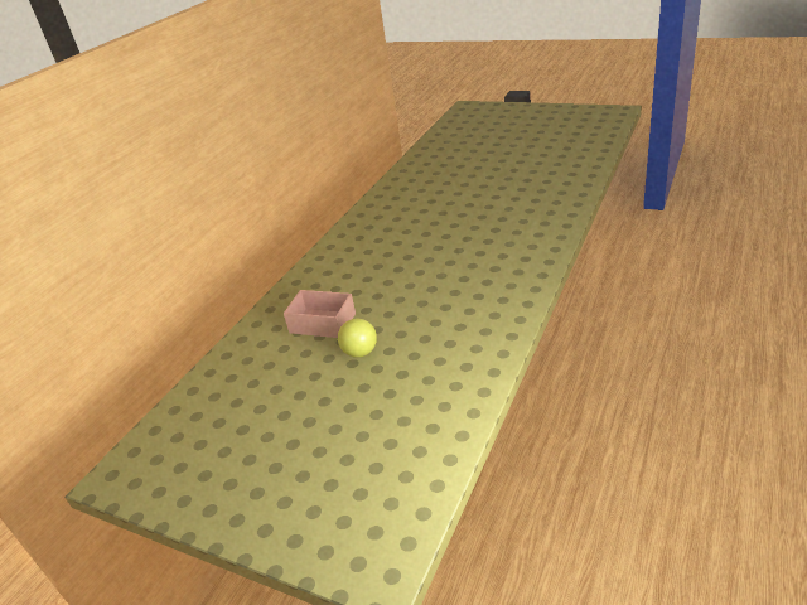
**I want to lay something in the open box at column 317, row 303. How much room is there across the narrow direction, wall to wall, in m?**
0.068 m

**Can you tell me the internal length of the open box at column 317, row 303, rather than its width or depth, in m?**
0.099 m

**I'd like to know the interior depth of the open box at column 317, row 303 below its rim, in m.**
0.043 m

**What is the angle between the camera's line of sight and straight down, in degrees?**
54°

